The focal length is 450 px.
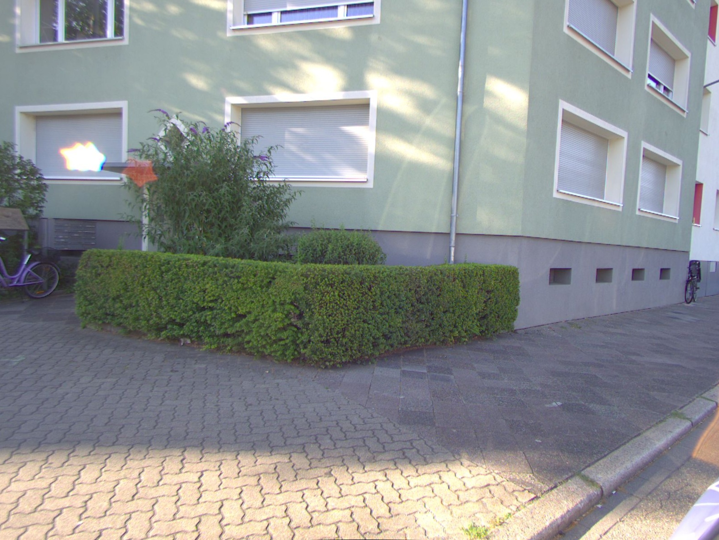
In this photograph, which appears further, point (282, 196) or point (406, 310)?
point (282, 196)

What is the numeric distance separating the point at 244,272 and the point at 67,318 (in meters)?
3.39

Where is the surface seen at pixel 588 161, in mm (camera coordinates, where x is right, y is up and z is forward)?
(4949, 2251, 9548)

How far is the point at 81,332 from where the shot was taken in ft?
18.8

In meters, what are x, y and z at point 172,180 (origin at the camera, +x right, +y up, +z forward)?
(-2.61, 1.20, 6.24)

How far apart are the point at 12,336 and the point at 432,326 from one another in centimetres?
516

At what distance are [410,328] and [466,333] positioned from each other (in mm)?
1350

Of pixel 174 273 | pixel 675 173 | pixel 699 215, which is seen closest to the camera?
pixel 174 273

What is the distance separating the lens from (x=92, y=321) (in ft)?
19.2

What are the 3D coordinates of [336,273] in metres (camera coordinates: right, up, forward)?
(-0.25, -0.04, 4.87)

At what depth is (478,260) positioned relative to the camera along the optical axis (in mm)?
7270

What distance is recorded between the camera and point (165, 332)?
536 centimetres

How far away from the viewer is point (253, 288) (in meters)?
4.96

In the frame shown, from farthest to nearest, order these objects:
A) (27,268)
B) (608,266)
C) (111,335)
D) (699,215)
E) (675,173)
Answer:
1. (699,215)
2. (675,173)
3. (608,266)
4. (27,268)
5. (111,335)

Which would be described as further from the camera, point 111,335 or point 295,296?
point 111,335

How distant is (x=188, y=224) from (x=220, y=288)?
6.47ft

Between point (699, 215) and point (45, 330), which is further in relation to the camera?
point (699, 215)

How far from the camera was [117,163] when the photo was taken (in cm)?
840

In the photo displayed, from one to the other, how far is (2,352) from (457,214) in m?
6.51

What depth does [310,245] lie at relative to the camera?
6.35 meters

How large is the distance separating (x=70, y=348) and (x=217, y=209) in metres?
2.39

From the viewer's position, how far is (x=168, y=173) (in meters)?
6.25

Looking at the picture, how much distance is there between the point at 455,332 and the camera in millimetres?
6349
